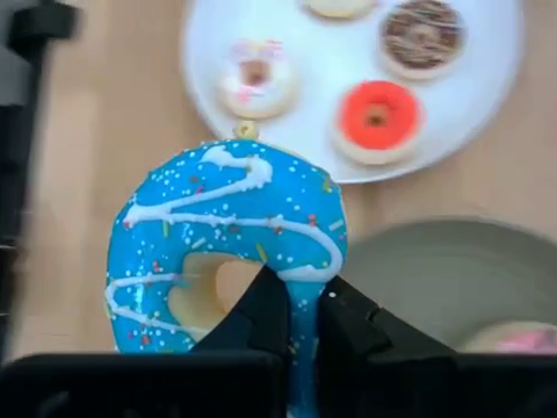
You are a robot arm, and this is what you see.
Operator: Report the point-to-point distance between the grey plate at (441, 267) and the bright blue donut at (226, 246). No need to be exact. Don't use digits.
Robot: one hundred forty-nine millimetres
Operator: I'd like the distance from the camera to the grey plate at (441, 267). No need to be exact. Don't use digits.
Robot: two hundred one millimetres
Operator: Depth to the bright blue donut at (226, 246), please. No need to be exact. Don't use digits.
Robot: eighty-nine millimetres
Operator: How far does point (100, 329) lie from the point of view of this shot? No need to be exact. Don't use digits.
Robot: two hundred eighteen millimetres
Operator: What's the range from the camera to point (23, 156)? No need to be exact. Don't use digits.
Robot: two hundred forty-eight millimetres
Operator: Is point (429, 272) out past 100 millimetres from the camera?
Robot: yes
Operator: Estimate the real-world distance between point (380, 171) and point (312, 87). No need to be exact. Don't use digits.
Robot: sixty-three millimetres
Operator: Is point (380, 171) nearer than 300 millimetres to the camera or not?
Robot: yes
